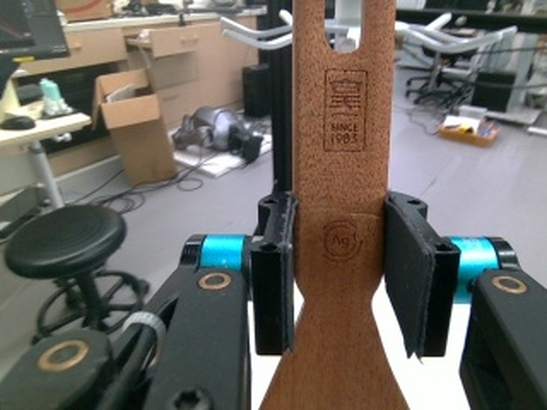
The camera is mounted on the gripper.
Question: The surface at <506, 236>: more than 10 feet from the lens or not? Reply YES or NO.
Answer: NO

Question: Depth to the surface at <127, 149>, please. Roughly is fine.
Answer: About 7 feet.

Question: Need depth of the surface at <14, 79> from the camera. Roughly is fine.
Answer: About 7 feet from the camera.

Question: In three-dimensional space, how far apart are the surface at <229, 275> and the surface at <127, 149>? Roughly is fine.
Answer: Best guess: 7 feet.

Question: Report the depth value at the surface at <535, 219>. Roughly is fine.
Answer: It's 6 feet away.

